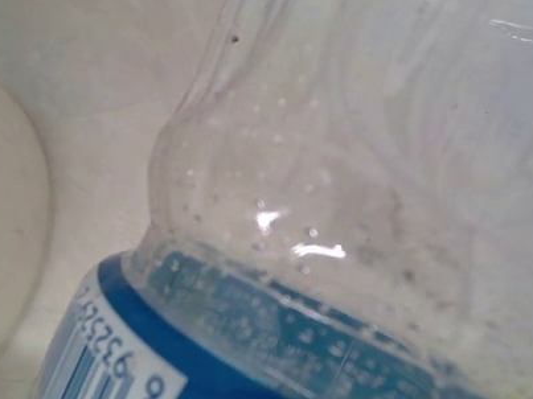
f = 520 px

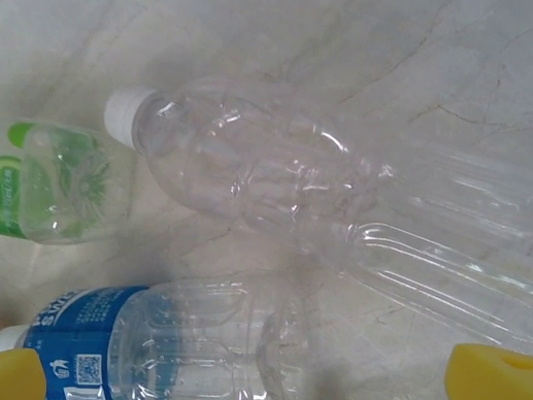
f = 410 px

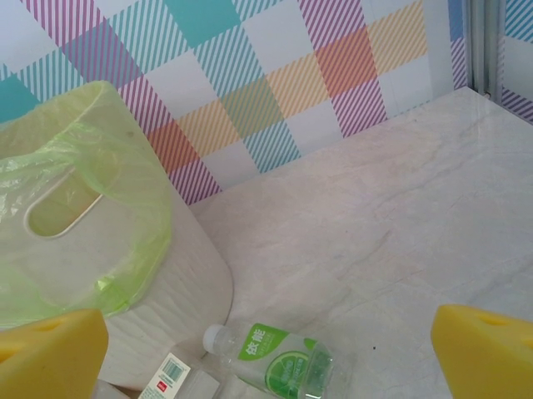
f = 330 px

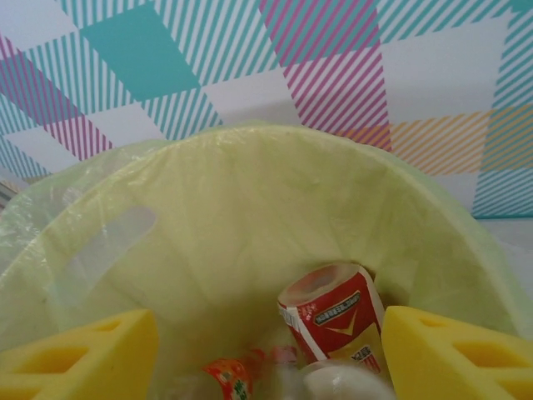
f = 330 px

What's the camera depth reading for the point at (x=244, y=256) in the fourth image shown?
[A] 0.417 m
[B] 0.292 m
B
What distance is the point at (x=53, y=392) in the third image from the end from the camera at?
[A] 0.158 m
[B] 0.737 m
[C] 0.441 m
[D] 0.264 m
A
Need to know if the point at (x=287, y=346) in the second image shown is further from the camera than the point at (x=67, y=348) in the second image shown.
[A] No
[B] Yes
B
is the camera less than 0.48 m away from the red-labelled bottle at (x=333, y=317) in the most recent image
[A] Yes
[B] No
A
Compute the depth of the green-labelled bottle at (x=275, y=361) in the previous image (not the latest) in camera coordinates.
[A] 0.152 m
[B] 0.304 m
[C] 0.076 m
B
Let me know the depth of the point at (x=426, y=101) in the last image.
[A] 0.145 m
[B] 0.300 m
B
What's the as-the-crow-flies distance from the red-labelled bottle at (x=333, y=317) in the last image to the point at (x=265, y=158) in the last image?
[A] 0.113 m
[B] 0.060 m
A
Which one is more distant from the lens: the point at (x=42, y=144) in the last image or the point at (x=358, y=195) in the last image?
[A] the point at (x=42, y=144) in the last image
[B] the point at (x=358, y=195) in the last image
A
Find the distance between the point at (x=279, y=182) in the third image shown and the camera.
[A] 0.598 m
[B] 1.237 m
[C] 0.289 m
A
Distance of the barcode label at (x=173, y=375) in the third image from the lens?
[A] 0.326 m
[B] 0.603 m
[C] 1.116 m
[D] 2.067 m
A
